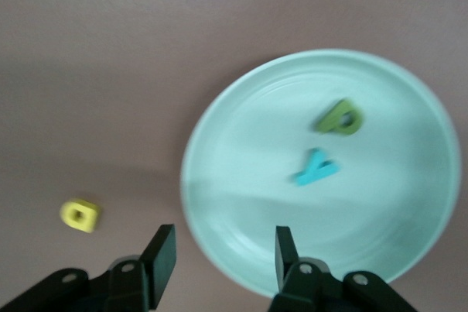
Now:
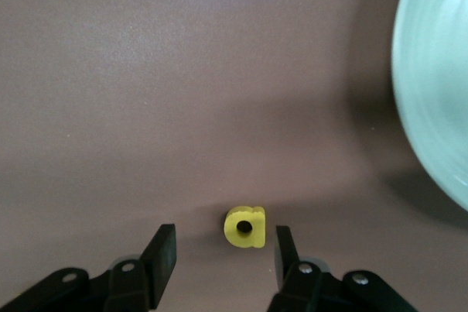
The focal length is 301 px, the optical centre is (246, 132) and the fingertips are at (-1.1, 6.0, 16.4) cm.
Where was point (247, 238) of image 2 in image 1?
[76, 222]
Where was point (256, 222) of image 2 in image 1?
[85, 214]
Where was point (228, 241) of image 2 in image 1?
[61, 219]
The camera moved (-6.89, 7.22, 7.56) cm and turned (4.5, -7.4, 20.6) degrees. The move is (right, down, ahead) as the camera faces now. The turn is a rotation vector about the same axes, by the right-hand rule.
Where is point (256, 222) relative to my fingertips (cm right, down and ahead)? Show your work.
Match in image 1: (85, 214)
Lens distortion: small
Corrected for the turn = (85, 214) rotated by (-4.5, 7.4, -20.6) degrees = (169, 279)
Shift in x = 169 − 256 = -87 px
Pixels from centre = 169 − 246 = -77 px
Depth = (focal length × move right − pixels from centre × move ahead) / shift = (301 × (-6.89) − (-77) × 7.56) / (-87) = (-2073.89 − (-582.12)) / (-87) = -1491.77 / (-87) = 17.1 cm
Right of the camera = (x − centre x) × depth / focal length = (256 − 246) × 17.1 / 301 = 0.6 cm
Down from the camera = (y − centre y) × depth / focal length = (222 − 132) × 17.1 / 301 = 5.1 cm
From the fingertips = (right, down, depth) − fingertips = (0.6, 5.1, 17.1) − (-1.1, 6.0, 16.4) = (1.7, -0.9, 0.7) cm
Would the fingertips close on that exact spot? maybe
